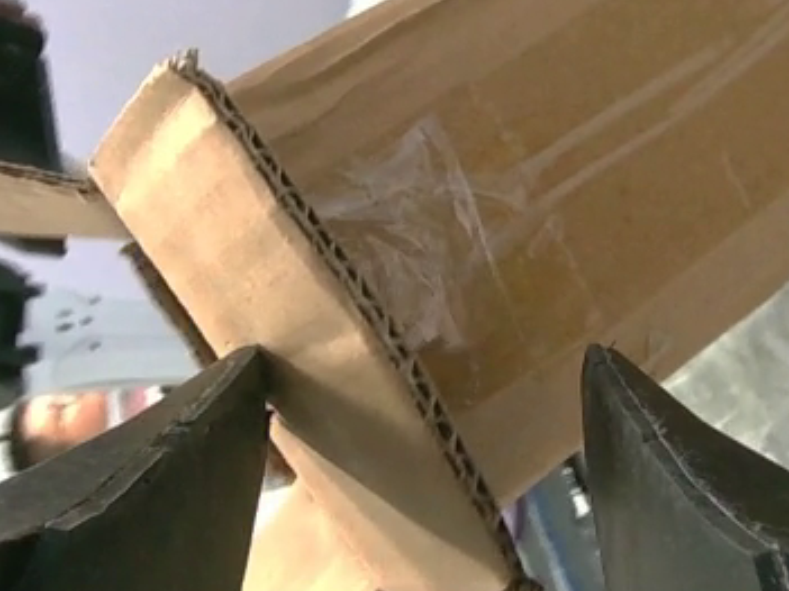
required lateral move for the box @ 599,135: right
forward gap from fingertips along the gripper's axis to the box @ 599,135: 4.5 centimetres
